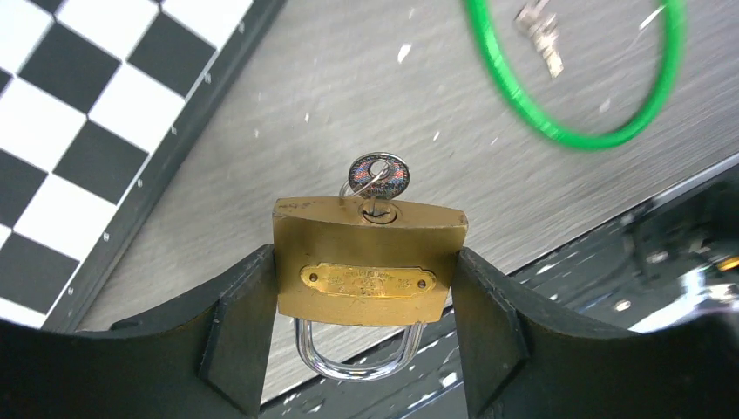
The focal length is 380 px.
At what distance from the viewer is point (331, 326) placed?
27.2 cm

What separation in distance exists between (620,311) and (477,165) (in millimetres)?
202

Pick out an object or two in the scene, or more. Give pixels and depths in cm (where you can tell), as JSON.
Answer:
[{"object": "silver key", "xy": [378, 179], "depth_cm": 12.2}, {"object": "steel shackle", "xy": [358, 358]}, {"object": "brass padlock", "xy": [366, 271], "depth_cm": 13.2}]

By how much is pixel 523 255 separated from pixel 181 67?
27.9cm

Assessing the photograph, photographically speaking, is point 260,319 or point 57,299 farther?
point 57,299

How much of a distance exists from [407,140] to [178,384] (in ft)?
0.752

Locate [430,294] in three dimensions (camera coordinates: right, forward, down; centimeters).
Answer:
(2.2, 13.8, 3.1)

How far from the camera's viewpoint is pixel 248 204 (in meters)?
0.247

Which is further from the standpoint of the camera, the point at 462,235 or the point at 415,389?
the point at 415,389

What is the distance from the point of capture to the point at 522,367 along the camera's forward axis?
74 mm

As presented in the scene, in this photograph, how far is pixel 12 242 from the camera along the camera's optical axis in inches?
7.76

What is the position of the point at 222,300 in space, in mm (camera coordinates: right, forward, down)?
(-36, 91, 22)

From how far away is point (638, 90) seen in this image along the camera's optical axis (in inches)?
12.77

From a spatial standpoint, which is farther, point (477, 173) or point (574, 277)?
point (574, 277)

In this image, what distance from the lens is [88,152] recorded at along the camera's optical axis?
0.202 meters

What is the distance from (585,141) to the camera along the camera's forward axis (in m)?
0.303

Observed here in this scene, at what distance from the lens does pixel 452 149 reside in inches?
11.13

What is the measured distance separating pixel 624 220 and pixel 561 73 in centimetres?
14.5
